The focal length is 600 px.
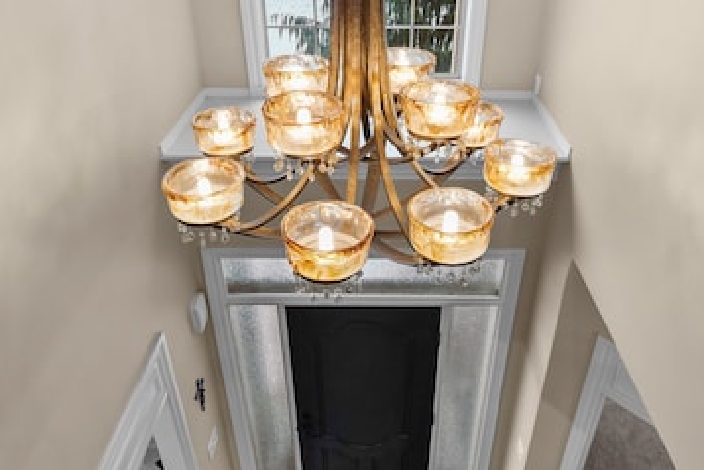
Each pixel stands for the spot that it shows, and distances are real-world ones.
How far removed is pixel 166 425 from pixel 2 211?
5.54 feet

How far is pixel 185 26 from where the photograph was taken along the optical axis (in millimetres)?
3110

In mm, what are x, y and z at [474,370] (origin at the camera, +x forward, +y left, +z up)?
(4180, -850, -912)

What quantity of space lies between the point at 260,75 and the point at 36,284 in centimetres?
191

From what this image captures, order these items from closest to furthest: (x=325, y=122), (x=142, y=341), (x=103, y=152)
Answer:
1. (x=325, y=122)
2. (x=103, y=152)
3. (x=142, y=341)

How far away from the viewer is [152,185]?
9.05 ft

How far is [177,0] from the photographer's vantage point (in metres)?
2.96

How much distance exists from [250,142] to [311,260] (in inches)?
23.6

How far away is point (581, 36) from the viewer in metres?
2.61

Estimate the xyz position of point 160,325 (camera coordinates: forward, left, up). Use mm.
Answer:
(2924, 894, -411)

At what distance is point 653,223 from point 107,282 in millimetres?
1982

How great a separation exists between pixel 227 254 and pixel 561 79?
2068 millimetres

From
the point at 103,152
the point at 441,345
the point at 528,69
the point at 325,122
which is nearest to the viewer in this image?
the point at 325,122

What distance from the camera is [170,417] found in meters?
3.09

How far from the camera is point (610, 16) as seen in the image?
2.27 metres

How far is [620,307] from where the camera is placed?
7.49ft

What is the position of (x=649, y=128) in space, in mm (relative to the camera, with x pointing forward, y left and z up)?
(1982, -1029, 367)

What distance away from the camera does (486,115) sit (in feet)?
6.09

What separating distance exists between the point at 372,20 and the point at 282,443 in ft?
12.7

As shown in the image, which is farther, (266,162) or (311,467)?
(311,467)

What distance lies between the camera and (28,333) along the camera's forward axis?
1869 mm

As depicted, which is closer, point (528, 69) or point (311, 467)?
point (528, 69)
